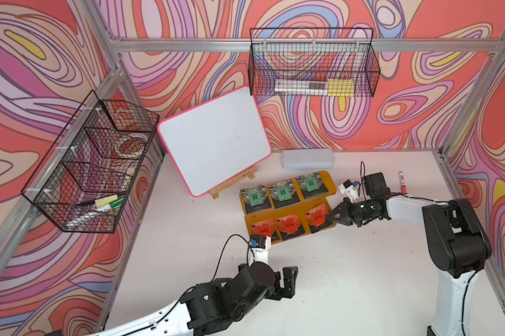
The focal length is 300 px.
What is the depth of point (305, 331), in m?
0.81
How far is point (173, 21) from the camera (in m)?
0.88
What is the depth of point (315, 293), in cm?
86.5
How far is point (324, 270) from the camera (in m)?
0.91
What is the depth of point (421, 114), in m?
1.14
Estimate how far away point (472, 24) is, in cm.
89.2
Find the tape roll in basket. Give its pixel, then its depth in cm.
(134, 145), 88.6 cm
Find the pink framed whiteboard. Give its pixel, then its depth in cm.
(201, 139), 91.4 cm
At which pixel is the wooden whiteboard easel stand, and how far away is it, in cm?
(214, 193), 104.2 cm
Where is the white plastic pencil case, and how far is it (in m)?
(298, 159), 1.207 m
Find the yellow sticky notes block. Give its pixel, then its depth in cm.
(334, 86), 93.0 cm
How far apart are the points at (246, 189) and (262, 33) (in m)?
0.48
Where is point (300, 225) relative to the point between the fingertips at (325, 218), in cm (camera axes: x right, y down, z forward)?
-8.2, 2.6, 1.6
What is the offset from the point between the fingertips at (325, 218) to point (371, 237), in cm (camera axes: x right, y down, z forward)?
15.3, 6.4, 0.8
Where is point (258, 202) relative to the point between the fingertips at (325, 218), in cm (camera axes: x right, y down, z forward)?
-21.0, -5.9, -9.2
